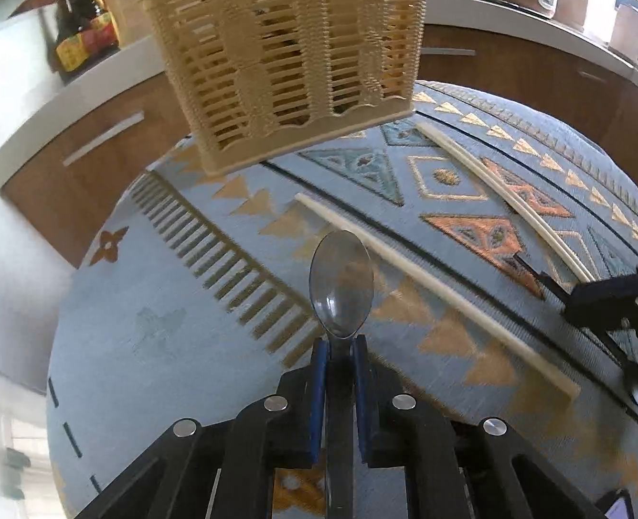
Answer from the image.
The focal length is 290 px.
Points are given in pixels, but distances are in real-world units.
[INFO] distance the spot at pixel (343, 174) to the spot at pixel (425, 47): 0.302 m
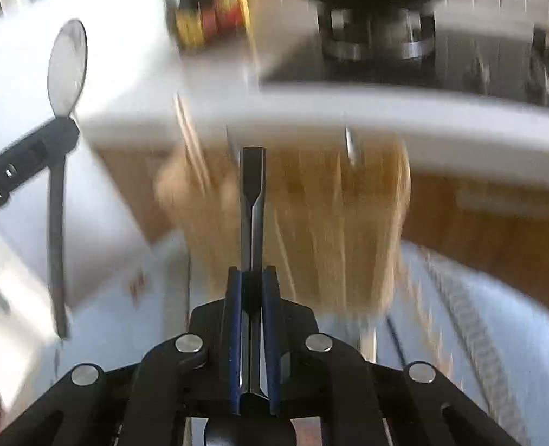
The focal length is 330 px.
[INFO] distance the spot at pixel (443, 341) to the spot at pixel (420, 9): 0.488 m
